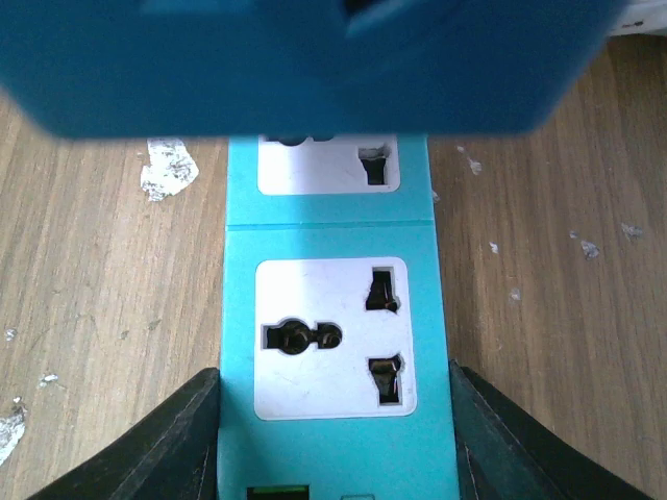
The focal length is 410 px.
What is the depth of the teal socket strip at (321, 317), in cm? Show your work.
Physical size ~ 4.7 cm
Edges: (222, 317), (443, 317)
Size in pixels = 443 - 222 = 221 px
Distance = focal length * physical size / size in pixels = 410 * 4.7 / 221 = 8.7 cm
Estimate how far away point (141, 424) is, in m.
0.066
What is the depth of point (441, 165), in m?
0.132
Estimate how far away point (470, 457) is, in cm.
7.6
